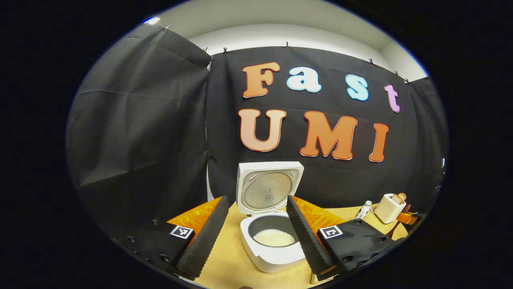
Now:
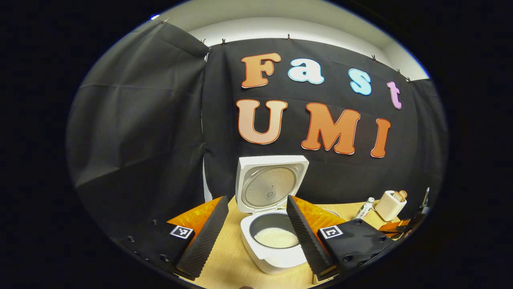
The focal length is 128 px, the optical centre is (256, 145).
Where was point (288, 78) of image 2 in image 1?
[287, 87]
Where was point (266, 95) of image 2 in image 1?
[266, 105]
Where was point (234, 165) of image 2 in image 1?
[235, 171]
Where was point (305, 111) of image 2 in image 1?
[304, 119]
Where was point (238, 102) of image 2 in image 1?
[239, 112]
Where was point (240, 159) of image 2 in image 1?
[240, 164]
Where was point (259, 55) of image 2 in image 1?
[259, 65]
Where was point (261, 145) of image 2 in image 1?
[262, 153]
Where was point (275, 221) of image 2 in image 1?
[273, 223]
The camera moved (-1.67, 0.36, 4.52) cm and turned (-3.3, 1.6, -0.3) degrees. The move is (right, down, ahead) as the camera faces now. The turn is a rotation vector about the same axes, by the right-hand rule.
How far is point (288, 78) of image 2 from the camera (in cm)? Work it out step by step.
In image 1: (287, 87)
Lens distortion: too large to triangulate
Depth by eye ≈ 69.5 cm
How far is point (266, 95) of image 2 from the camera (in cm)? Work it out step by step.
In image 1: (266, 105)
Lens distortion: too large to triangulate
Depth by eye ≈ 75.0 cm
